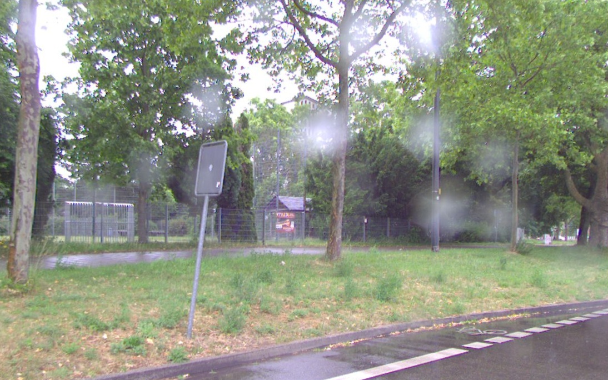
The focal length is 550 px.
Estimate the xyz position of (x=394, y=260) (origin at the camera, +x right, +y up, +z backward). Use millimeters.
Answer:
(2674, -2021, -16645)

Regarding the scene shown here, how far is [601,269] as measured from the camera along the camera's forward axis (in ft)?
68.4

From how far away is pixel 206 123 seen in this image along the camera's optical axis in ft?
68.7

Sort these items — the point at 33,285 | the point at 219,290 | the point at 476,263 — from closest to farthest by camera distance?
the point at 33,285
the point at 219,290
the point at 476,263

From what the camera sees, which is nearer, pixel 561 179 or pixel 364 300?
pixel 364 300

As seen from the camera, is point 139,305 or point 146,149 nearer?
point 139,305

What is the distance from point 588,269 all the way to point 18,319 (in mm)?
18918

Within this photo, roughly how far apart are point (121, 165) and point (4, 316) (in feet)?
41.4

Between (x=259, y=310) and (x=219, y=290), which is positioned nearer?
(x=259, y=310)

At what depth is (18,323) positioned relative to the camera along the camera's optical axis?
20.9ft

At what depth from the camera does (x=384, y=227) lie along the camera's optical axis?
30347 mm

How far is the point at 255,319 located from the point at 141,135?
513 inches

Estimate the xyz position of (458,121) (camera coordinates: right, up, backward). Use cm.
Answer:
(633, 269, -2395)

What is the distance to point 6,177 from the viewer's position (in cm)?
1592

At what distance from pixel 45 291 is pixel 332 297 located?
4.89 m

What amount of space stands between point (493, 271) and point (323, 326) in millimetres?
9362

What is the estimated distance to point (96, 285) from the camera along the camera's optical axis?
8895mm

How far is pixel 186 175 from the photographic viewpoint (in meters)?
20.2

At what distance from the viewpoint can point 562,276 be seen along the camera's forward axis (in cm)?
1634

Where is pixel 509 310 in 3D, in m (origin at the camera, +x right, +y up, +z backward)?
(4.04, -2.32, -11.21)

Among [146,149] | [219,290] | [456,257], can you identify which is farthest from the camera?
[456,257]

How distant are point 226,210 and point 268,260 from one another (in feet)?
33.4

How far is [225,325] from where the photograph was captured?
738cm
